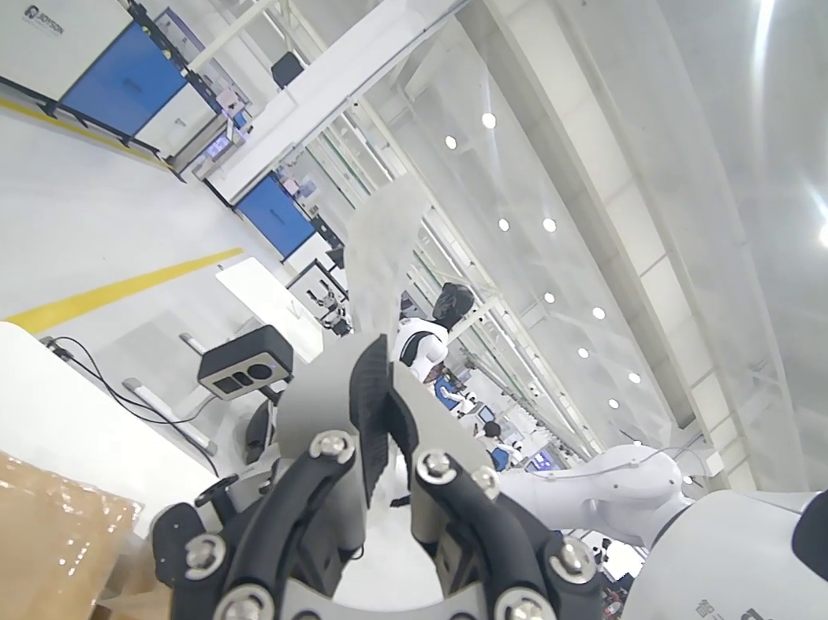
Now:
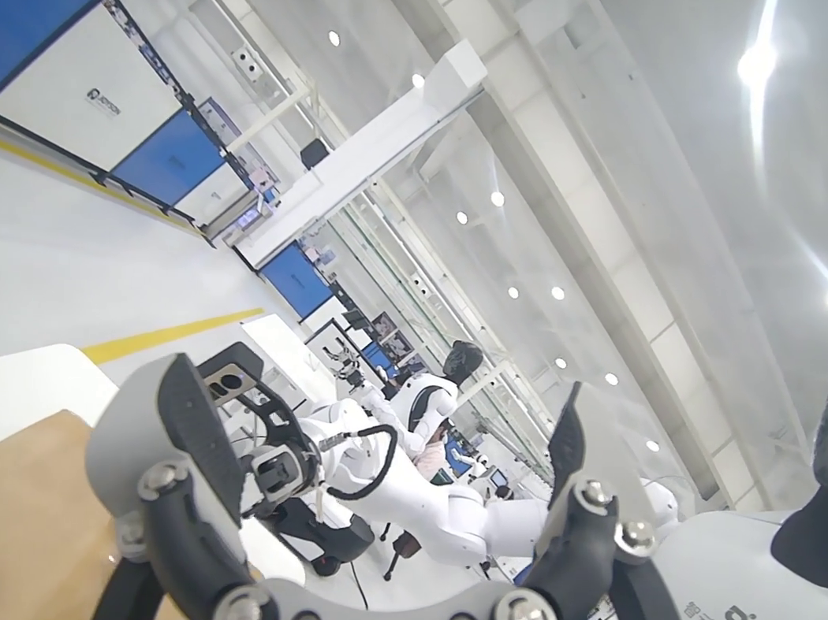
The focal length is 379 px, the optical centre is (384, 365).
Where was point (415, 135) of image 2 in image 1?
[399, 45]
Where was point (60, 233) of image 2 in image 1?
[7, 176]
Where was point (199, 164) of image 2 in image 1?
[158, 86]
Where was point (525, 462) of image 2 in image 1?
[511, 395]
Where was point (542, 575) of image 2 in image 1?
on the gripper
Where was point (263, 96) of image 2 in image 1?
[227, 4]
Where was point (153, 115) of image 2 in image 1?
[101, 32]
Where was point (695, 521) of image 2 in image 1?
[706, 502]
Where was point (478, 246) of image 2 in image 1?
[468, 175]
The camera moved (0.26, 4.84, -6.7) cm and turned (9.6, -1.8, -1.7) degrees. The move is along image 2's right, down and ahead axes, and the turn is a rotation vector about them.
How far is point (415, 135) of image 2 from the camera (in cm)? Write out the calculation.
In image 1: (399, 45)
Lens distortion: too large to triangulate
Depth ~ 498.9 cm
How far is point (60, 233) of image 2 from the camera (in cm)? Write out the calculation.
In image 1: (7, 176)
Lens distortion: too large to triangulate
Depth ~ 213.5 cm
